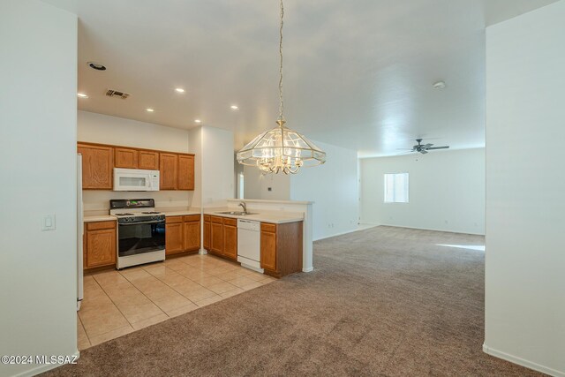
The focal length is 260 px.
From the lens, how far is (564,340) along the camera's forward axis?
1939 millimetres

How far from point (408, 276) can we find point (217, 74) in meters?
4.23

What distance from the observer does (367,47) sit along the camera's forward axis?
2.58 m

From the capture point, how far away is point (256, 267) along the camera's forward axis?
4445 millimetres

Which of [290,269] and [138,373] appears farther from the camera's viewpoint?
[290,269]

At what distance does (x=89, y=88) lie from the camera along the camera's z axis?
3.66 metres

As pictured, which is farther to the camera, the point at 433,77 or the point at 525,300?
the point at 433,77

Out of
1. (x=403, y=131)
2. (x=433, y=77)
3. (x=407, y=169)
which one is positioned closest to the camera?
(x=433, y=77)

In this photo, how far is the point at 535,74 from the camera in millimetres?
2076

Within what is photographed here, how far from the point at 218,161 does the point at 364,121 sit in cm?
333

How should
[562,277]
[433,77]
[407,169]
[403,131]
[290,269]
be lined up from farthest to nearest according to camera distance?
[407,169]
[403,131]
[290,269]
[433,77]
[562,277]

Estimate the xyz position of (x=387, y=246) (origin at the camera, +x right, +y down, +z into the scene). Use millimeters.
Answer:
(2683, 1494, 6602)

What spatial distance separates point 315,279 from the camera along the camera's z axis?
4.10m

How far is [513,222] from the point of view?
2162 millimetres

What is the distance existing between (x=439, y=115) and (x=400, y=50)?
8.98 ft

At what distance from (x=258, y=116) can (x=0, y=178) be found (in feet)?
12.2

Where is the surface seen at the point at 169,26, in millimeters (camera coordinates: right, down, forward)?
(-991, -1430, 2266)

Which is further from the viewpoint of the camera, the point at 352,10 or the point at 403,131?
the point at 403,131

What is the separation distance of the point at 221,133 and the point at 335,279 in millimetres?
4042

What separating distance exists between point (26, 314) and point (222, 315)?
164cm

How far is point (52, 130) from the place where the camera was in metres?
2.09

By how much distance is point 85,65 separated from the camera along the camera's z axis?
300 cm

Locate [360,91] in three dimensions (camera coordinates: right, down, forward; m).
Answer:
(1.13, -1.40, 3.72)
